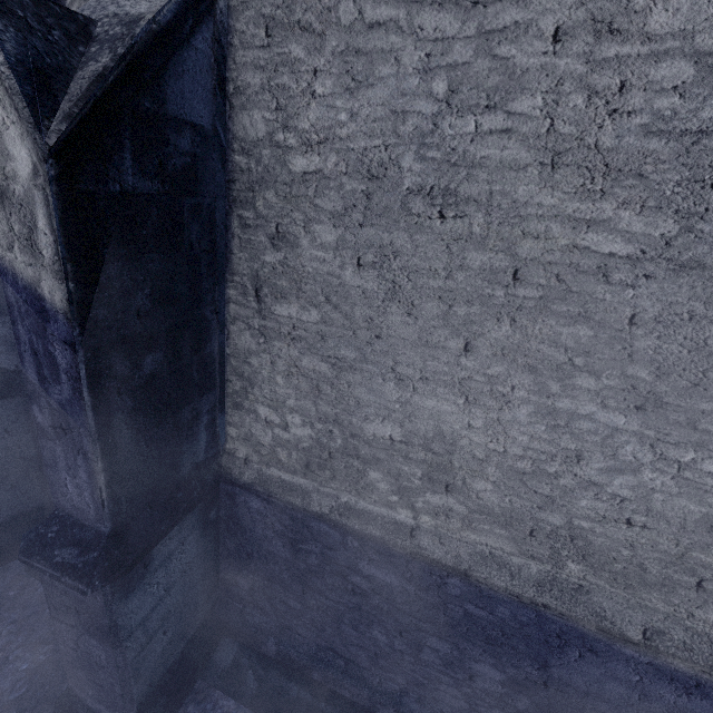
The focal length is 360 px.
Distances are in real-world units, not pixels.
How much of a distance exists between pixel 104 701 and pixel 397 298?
4176mm

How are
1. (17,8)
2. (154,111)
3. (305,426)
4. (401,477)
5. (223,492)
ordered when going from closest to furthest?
(17,8) < (154,111) < (401,477) < (305,426) < (223,492)

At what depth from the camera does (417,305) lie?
2.36 m

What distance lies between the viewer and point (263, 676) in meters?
3.80

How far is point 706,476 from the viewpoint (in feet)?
6.77

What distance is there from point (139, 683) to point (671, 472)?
4.39 m

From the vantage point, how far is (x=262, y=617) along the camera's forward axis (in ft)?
12.9

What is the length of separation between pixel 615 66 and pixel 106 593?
4240 mm

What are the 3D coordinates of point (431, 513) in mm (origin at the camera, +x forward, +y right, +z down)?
(2844, 600, 1249)

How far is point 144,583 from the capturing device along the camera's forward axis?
274 cm

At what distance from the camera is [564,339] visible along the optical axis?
82.9 inches

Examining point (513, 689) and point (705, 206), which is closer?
point (705, 206)

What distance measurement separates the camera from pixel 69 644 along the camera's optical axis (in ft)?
9.40

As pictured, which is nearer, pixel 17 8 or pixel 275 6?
pixel 17 8

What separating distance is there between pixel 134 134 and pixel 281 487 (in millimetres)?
2739

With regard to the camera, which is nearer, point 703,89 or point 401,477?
point 703,89

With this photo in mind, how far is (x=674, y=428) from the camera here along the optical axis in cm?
204

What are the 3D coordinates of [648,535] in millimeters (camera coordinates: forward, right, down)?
(2287, 1876, 1147)

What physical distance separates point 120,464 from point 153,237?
1.49 meters

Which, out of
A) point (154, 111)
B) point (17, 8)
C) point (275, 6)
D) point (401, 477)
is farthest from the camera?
point (401, 477)

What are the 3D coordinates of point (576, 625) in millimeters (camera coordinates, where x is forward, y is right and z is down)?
(2486, 1535, 1876)

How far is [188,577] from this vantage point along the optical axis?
11.0 ft

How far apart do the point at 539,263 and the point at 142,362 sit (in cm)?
252
